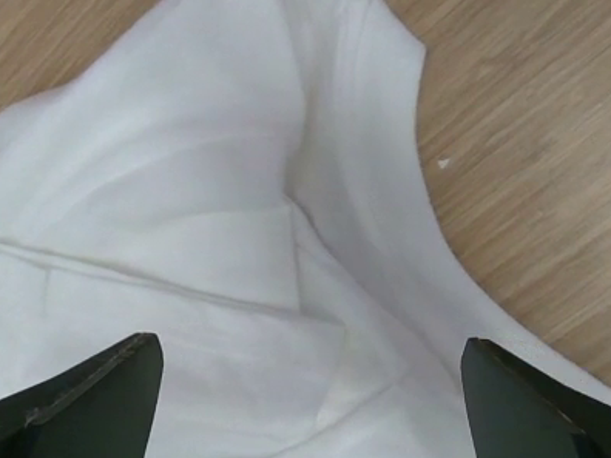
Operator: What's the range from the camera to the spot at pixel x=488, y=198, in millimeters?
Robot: I'd say 215 millimeters.
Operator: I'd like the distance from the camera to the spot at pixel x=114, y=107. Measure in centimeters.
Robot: Close to 24.8 centimeters.
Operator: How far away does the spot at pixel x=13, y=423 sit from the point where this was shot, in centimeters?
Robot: About 8.8 centimeters from the camera.
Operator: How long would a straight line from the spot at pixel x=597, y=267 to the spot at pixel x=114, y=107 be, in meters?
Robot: 0.193 meters
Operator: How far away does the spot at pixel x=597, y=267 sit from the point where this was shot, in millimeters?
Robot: It's 208 millimeters away.
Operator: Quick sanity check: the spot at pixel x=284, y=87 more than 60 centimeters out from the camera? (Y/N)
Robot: N
